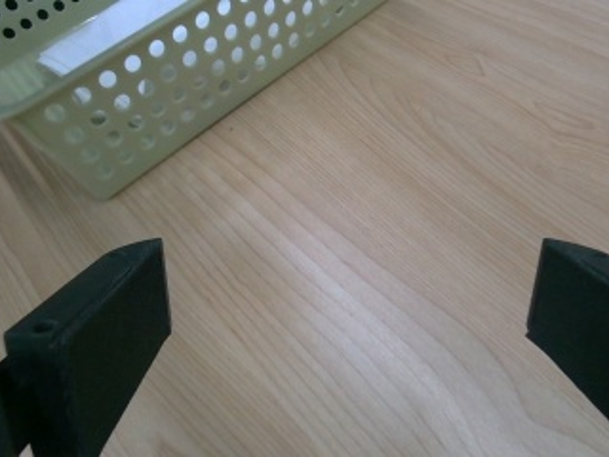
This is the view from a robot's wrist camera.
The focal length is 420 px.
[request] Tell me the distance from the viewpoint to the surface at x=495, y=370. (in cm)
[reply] 18.0
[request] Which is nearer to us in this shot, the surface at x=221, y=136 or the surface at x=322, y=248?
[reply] surface at x=322, y=248
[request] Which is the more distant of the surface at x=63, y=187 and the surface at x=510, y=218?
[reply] surface at x=63, y=187
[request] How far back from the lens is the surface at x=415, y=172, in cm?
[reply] 23.9
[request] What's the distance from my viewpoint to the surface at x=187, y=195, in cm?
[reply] 25.3
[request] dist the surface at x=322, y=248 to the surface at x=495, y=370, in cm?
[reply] 10.0
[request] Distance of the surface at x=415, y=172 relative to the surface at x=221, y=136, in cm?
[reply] 12.8
